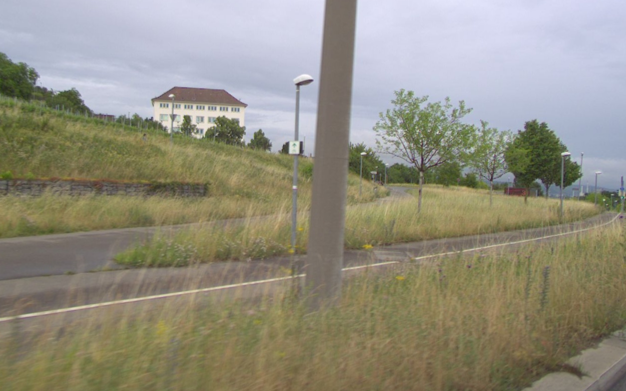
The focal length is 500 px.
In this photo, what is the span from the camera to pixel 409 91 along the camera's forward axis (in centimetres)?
2088

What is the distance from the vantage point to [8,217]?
11.8m

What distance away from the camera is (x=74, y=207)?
14912mm

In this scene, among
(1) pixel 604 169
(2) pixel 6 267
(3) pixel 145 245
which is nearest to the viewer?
(2) pixel 6 267

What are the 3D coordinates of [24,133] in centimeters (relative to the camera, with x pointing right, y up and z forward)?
(-1288, 264, 2077)

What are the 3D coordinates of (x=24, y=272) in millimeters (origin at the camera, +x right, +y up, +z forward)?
(-4791, -1236, 7790)

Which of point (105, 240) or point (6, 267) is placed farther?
point (105, 240)

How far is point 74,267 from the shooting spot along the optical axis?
8.38 m

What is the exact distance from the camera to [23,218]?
11801 mm

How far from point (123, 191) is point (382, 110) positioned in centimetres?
1189

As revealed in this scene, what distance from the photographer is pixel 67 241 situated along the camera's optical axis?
1119cm

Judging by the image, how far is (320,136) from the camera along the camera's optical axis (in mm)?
5319

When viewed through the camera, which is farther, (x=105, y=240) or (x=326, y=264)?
(x=105, y=240)

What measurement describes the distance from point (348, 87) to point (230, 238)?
6.10m

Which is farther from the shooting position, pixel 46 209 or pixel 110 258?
pixel 46 209

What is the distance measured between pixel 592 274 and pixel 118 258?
7819mm

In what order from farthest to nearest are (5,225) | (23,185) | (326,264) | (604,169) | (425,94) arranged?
(604,169) > (425,94) > (23,185) > (5,225) > (326,264)

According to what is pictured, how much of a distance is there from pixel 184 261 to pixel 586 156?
3307 inches

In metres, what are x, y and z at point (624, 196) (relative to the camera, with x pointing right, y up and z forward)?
(45.23, 0.02, 79.05)

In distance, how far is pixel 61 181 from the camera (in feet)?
58.8

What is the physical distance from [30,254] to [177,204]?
385 inches

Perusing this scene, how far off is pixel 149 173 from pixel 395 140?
1114cm

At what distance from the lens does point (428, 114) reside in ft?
70.2
